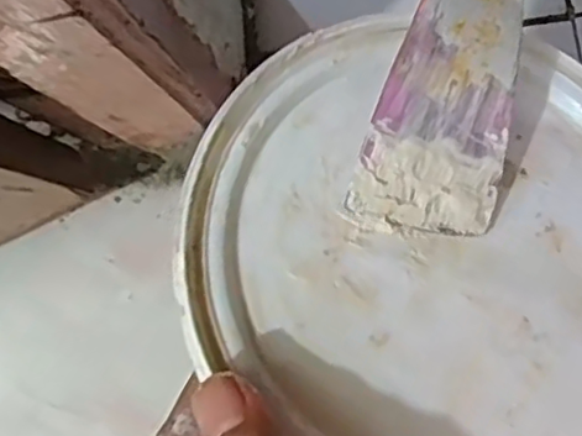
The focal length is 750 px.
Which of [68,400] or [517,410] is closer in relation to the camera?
[517,410]

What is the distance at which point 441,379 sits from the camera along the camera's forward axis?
23.9cm

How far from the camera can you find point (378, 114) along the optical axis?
0.772ft

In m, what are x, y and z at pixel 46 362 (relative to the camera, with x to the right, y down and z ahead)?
(-0.182, 0.107, 0.620)

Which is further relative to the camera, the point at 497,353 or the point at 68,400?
the point at 68,400

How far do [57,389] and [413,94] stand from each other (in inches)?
18.51

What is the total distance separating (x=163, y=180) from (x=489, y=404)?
0.43 m

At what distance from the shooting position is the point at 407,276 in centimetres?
24.8

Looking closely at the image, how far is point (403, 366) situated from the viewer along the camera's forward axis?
239mm

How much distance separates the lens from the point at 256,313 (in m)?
0.24

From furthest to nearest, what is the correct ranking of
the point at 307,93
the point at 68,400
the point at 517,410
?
the point at 68,400 → the point at 307,93 → the point at 517,410

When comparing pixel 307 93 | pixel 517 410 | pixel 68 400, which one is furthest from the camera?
pixel 68 400

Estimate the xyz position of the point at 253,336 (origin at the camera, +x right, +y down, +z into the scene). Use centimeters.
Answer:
(-1.0, 3.6, 23.8)

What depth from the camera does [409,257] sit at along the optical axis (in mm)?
250

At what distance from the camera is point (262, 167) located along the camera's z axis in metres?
0.26

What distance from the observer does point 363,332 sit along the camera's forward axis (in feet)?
0.79

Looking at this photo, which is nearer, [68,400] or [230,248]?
[230,248]

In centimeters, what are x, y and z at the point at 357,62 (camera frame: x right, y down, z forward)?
(2.5, -5.7, 27.0)

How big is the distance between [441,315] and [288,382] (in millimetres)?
53

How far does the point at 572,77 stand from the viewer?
10.80 inches

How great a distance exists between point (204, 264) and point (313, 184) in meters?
0.04

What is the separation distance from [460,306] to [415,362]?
0.02m

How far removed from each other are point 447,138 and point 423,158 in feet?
0.04
